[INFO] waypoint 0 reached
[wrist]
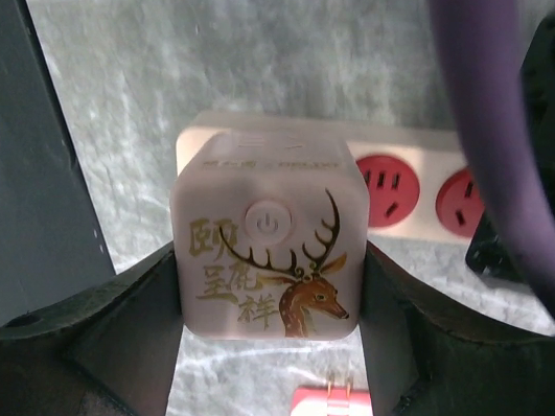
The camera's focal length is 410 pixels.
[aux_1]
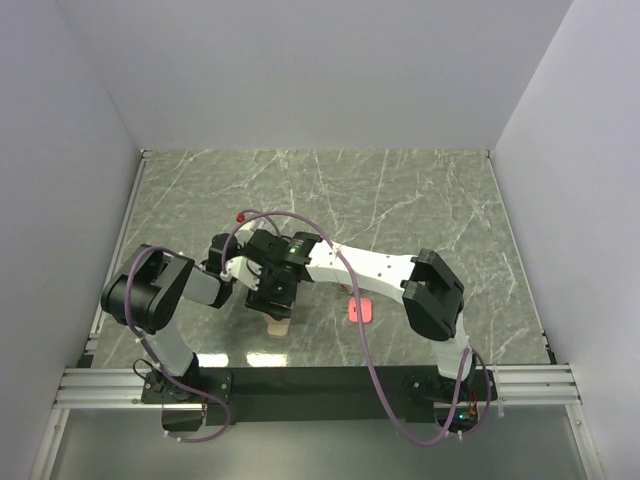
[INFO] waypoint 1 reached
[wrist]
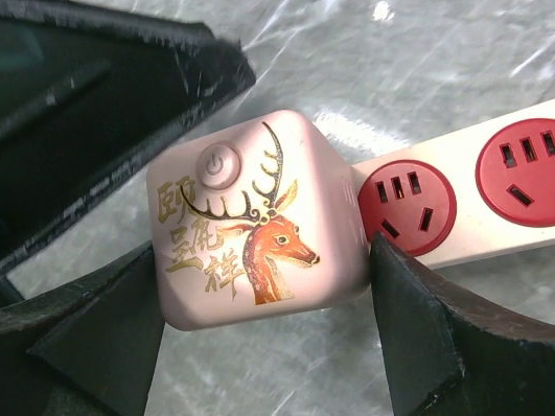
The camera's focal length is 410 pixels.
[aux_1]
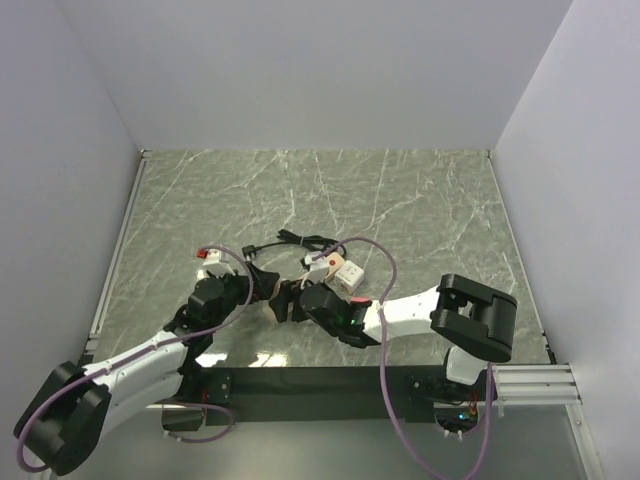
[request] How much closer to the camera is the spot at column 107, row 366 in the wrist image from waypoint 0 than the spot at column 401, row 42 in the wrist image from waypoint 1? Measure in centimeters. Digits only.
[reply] 10.6
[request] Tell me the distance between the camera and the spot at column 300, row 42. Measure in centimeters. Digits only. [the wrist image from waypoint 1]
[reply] 21.6
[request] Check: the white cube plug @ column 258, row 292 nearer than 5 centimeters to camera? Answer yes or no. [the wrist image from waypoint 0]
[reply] no
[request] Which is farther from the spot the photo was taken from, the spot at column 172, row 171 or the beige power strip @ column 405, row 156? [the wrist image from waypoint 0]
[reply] spot at column 172, row 171
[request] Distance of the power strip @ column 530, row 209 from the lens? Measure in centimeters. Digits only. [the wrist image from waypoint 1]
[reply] 13.0
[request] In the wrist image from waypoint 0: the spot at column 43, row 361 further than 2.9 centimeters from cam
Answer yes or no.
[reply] yes
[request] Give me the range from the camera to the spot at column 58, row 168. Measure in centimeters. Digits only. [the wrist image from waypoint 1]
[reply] 9.8
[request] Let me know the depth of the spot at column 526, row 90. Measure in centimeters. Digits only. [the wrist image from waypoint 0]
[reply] 12.2
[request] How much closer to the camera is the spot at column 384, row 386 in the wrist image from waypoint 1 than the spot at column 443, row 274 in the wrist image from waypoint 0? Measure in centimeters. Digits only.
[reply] 6.2
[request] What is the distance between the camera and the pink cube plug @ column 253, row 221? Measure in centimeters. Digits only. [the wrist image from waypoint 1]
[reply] 11.1
